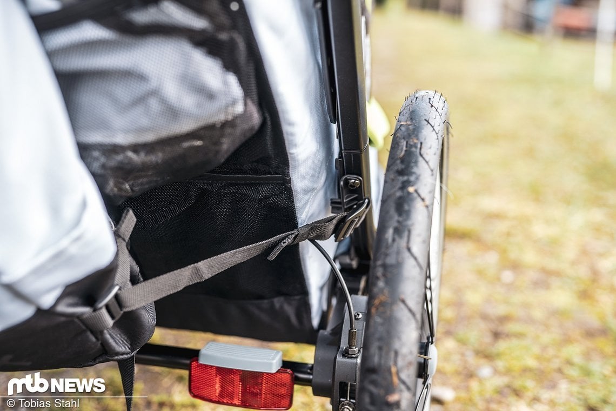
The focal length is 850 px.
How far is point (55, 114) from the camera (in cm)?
59.9
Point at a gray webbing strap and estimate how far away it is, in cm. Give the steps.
Position in the image: (194, 270)
Endpoints: (81, 318), (346, 216)
Apparent size = √((346 − 81)² + (318 − 216)²) = 284 px
Real size ≈ 23.9 cm
Distance from the camera = focal length × real size ÷ apparent size = 850 × 23.9 ÷ 284 = 71.5 cm
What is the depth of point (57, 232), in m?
0.613
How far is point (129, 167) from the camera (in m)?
0.658
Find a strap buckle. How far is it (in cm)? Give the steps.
Position in the image: (353, 220)
Endpoints: (336, 242), (369, 199)
Apparent size = √((369 − 336)² + (242 − 199)²) = 54 px
Real size ≈ 5.0 cm
Distance from the camera = focal length × real size ÷ apparent size = 850 × 5.0 ÷ 54 = 78.7 cm
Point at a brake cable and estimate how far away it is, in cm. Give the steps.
Position in the image: (343, 286)
Endpoints: (315, 240), (357, 355)
Apparent size = √((357 − 315)² + (355 − 240)²) = 122 px
Real size ≈ 11.1 cm
Distance from the camera = focal length × real size ÷ apparent size = 850 × 11.1 ÷ 122 = 77.3 cm
